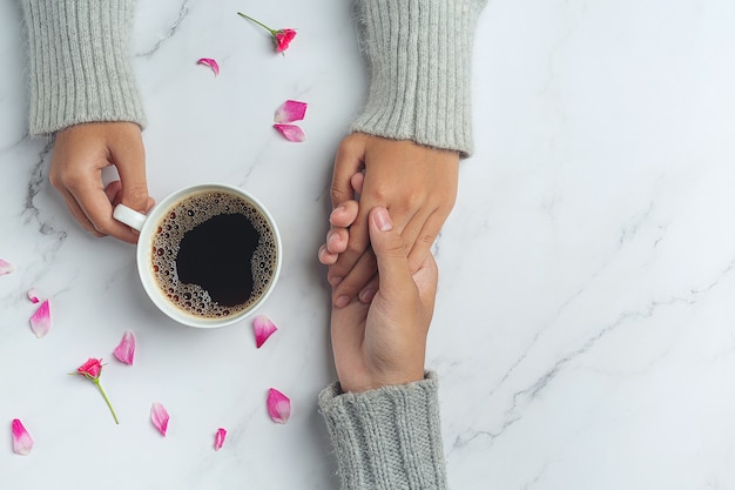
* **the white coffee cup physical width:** 9.6 cm
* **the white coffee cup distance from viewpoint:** 75.0 cm
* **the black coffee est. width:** 8.7 cm
